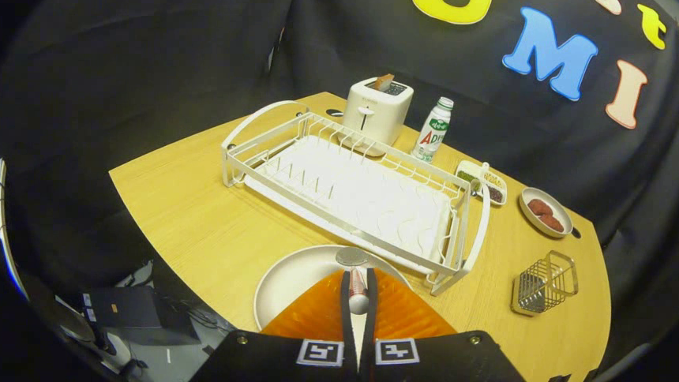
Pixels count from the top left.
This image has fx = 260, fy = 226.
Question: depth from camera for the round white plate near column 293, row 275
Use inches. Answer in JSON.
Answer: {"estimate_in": 12.2}

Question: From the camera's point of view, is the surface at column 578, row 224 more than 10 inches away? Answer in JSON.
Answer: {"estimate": true}

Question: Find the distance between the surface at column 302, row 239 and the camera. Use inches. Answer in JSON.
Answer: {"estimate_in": 14.9}

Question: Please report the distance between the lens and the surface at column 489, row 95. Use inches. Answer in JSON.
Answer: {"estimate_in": 27.5}

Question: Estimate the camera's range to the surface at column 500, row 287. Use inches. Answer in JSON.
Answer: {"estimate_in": 14.4}

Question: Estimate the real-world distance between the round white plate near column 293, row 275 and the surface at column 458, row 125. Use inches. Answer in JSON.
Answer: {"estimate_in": 31.0}

